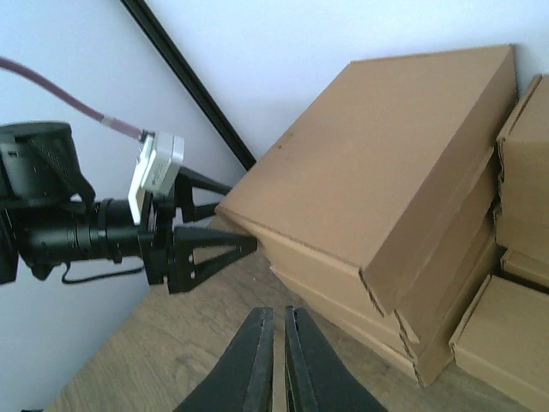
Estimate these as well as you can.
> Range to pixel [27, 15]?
Estimated at 0.556 m.
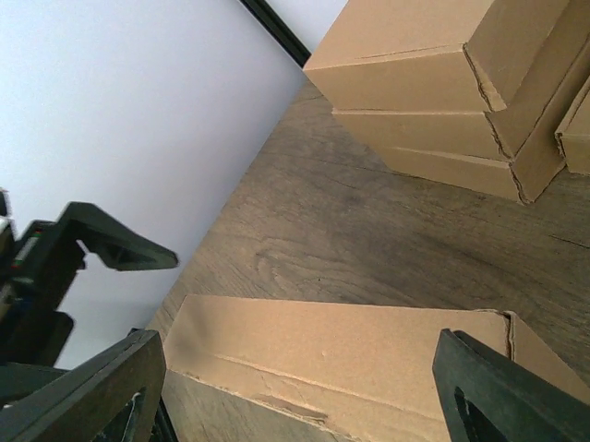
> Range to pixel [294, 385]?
Estimated at 0.188 m.
